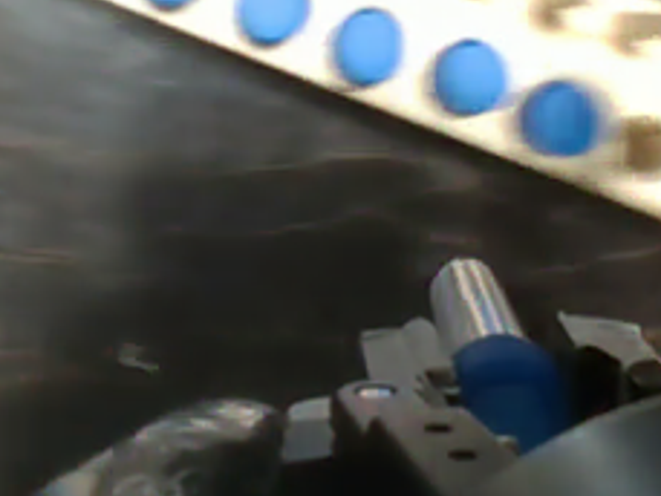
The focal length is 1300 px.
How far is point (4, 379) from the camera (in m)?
0.460
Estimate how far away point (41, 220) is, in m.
0.456
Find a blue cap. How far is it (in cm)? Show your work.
Location: (370, 41)
Endpoints: (366, 10), (366, 85)
Span in pixels = 85 - 10 = 75 px
Actual span: about 2.0 cm
Depth = focal length * actual span / span in pixels = 1300 * 2.0 / 75 = 34.7 cm
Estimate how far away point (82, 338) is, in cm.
46.1
